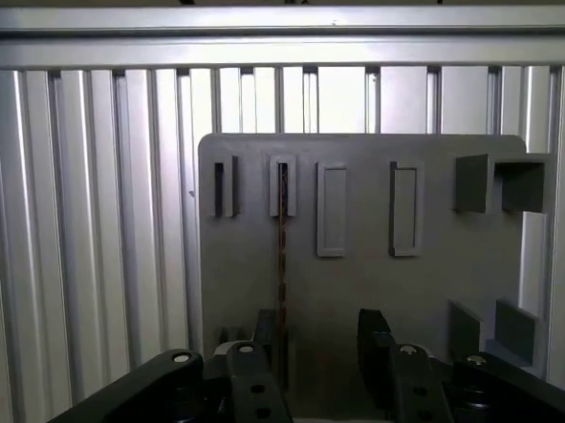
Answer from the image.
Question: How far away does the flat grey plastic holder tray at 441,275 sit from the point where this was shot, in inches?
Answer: about 9.5 inches

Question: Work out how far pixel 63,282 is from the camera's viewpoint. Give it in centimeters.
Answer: about 24.5 centimeters

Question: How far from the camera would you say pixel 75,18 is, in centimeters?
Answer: about 23.3 centimeters

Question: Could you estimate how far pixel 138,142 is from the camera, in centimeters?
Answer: about 24.0 centimeters

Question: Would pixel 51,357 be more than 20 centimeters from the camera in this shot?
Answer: yes

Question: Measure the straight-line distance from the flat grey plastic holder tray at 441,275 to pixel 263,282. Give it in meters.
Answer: about 0.114 meters

